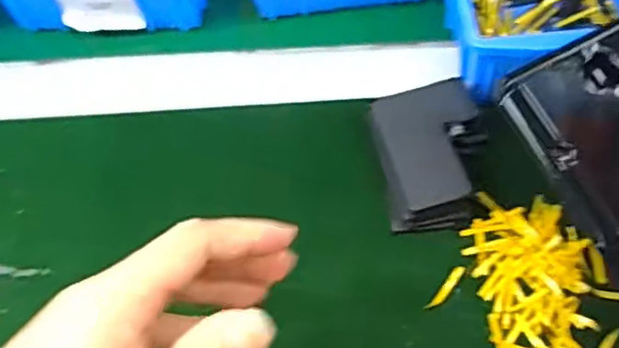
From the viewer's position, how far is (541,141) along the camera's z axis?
0.275 metres

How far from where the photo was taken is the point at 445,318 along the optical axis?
1.106ft

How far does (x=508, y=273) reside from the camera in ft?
1.123

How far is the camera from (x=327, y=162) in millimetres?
447

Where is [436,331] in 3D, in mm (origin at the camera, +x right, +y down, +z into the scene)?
(67, 80, 334)

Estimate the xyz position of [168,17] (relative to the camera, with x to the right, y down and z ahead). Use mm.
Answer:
(-94, -109, 458)

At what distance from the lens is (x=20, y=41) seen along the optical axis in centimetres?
49.0

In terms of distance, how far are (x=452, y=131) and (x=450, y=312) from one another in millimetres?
101

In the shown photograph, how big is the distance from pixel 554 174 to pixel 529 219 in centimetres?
8.9

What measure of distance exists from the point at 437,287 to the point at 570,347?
2.92 inches

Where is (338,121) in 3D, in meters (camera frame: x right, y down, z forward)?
(0.022, -0.037, 0.440)

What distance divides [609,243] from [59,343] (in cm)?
21.3

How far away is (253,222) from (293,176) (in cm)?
18.9

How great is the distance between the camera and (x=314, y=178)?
1.469 ft

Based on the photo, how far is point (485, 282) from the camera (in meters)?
0.343

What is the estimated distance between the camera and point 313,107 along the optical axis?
0.439 m

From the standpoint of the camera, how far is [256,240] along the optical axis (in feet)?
0.847
